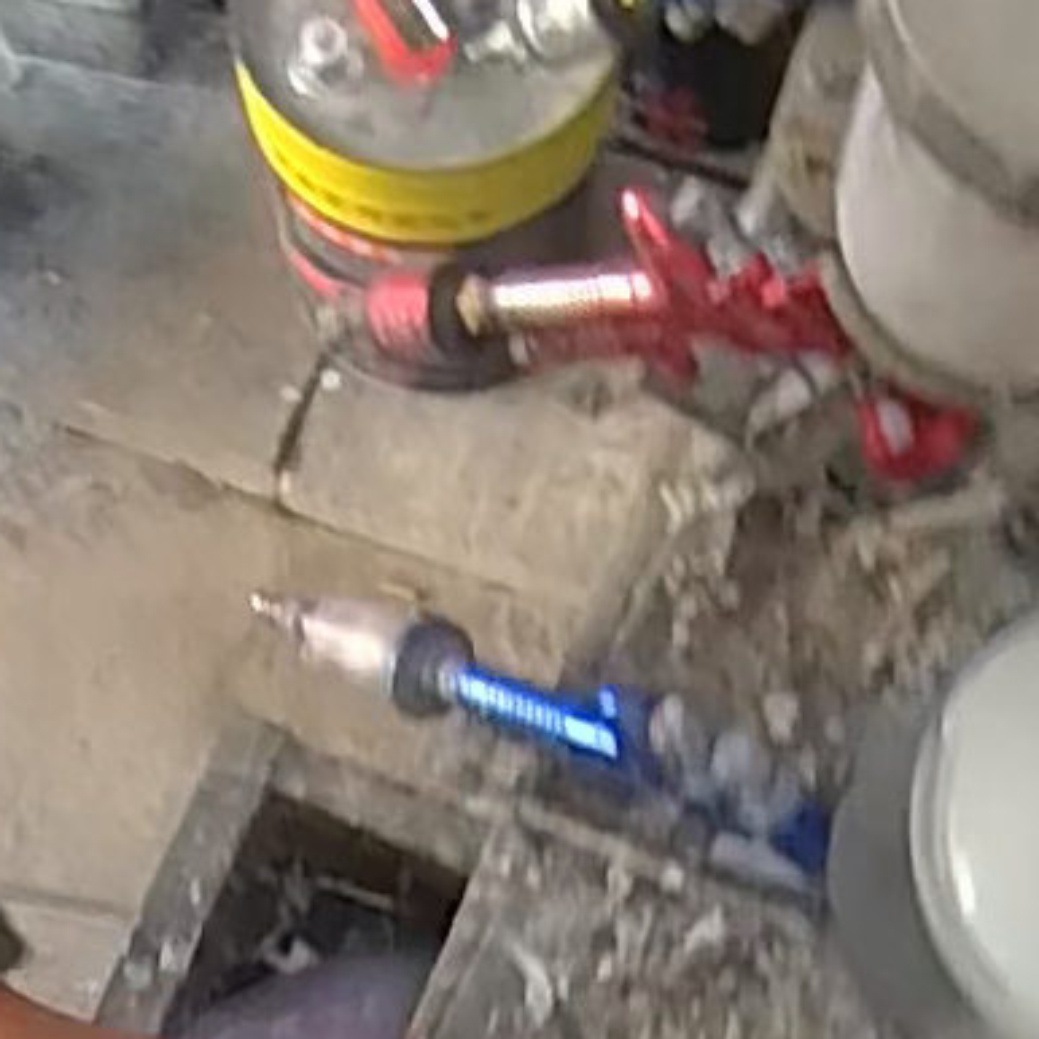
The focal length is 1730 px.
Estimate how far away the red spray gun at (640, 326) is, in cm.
57.2
